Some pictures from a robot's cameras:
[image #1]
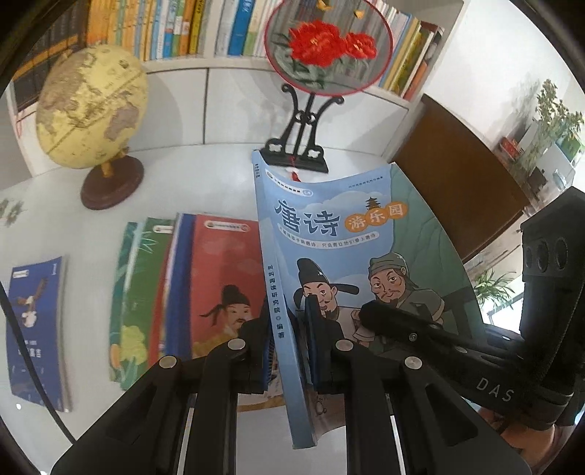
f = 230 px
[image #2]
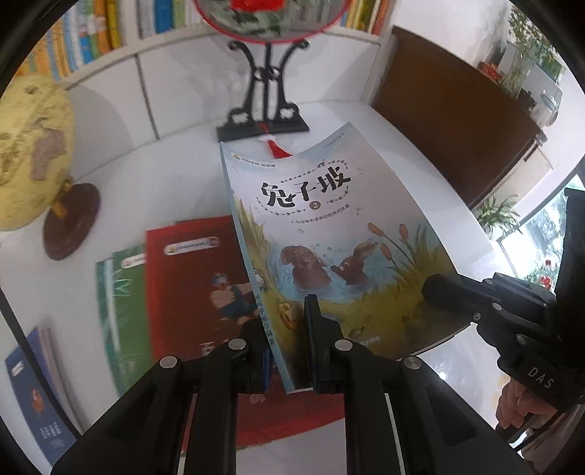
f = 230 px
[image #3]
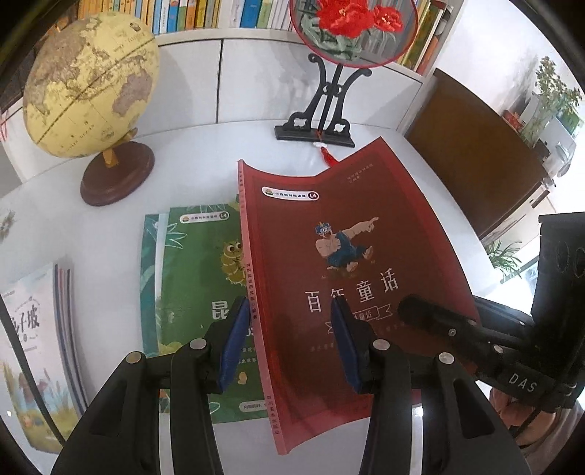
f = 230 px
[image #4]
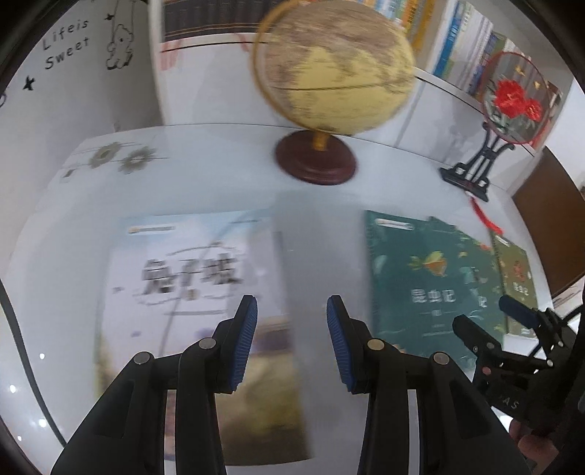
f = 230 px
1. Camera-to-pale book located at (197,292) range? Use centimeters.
about 17.0cm
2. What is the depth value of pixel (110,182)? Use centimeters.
about 28.4cm
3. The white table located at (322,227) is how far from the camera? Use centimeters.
about 27.9cm
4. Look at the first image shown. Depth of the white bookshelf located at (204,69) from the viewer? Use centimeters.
about 28.9cm
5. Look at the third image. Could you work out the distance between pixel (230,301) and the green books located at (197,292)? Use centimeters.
about 3.2cm
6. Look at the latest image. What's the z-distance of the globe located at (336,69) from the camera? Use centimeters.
about 15.6cm
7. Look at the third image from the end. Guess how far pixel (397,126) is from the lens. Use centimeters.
about 45.1cm
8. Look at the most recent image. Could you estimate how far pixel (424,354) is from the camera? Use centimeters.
about 19.3cm
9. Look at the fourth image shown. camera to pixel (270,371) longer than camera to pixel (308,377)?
no
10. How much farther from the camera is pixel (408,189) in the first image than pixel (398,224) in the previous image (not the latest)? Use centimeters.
2.4cm
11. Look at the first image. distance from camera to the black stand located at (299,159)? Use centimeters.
about 43.8cm
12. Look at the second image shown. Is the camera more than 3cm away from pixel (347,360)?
yes
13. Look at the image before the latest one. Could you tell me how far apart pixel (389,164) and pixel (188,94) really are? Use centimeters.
about 34.8cm
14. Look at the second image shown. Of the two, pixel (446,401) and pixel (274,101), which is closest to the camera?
pixel (446,401)
